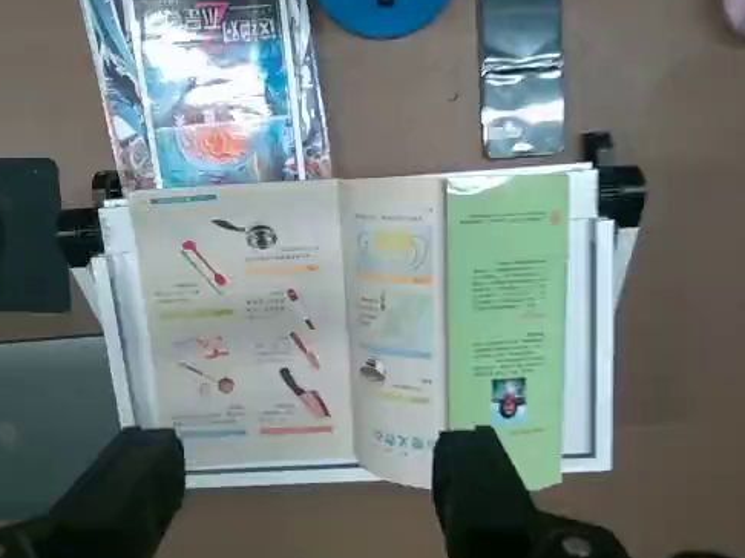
Width-wise, the book seen at <334, 319> comes in at 0.329 m.
